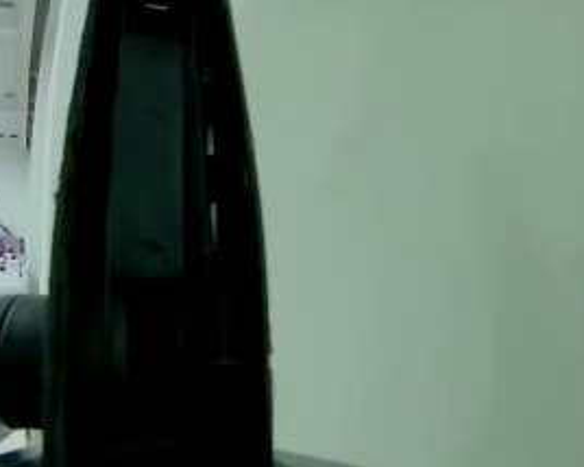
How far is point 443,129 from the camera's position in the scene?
240 mm

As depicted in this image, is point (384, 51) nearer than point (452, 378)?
No

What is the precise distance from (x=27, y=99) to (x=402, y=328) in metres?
4.297

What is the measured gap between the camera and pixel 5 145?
3.909 metres

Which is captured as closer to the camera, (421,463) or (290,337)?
(421,463)

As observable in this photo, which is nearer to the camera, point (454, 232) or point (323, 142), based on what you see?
point (454, 232)

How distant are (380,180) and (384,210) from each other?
2.4 cm

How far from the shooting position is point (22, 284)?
46.59 inches

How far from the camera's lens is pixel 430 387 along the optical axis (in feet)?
0.755

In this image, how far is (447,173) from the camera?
238 millimetres

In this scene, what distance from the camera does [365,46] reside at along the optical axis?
0.286 meters

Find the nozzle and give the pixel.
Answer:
(157, 376)

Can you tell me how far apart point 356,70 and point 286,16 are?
13.1 centimetres

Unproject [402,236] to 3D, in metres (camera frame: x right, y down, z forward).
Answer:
(0.083, 0.002, 0.261)

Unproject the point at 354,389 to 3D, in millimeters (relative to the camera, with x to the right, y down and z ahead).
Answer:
(59, 129, 275)

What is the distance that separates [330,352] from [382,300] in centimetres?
7.2

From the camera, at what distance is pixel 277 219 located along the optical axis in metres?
0.364

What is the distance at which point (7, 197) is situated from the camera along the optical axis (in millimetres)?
3923
